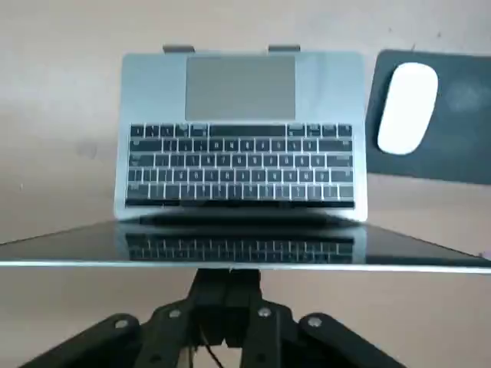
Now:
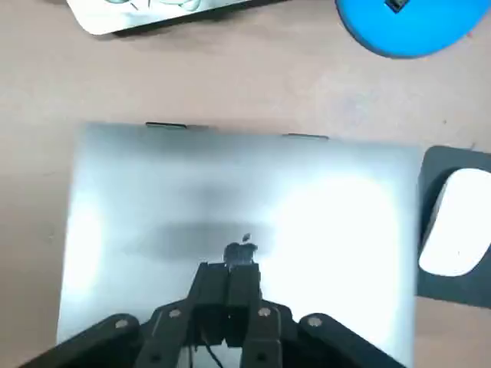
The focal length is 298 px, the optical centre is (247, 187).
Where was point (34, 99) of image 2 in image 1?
[77, 40]
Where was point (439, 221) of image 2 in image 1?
[388, 109]
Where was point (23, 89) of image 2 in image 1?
[68, 33]
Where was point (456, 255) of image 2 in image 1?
[404, 133]
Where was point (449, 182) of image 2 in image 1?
[394, 75]
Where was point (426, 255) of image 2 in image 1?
[382, 136]
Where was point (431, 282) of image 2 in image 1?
[391, 162]
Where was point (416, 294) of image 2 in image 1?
[380, 173]
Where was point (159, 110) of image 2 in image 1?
[172, 40]
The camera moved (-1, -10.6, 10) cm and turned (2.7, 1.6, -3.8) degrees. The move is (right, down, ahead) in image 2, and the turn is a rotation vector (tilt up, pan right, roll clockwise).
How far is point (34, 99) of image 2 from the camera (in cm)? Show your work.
Match in image 1: (77, 40)
Lens distortion: small
Corrected for the turn = (77, 40) rotated by (-2.7, -1.6, 3.8) degrees = (80, 44)
Shift in y = 44 - 99 = -55 px
Pixels from centre = 44 - 187 = -143 px
Depth = (focal length × move down - pixels from centre × move ahead) / shift = (298 × (-10.6) - (-143) × 10) / (-55) = (-3158.8 - (-1430)) / (-55) = -1728.8 / (-55) = 31.4 cm
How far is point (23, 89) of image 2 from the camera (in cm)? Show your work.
Match in image 1: (68, 33)
Lens distortion: small
Corrected for the turn = (68, 33) rotated by (-2.7, -1.6, 3.8) degrees = (71, 36)
Shift in y = 36 - 89 = -53 px
Pixels from centre = 36 - 187 = -151 px
Depth = (focal length × move down - pixels from centre × move ahead) / shift = (298 × (-10.6) - (-151) × 10) / (-53) = (-3158.8 - (-1510)) / (-53) = -1648.8 / (-53) = 31.1 cm
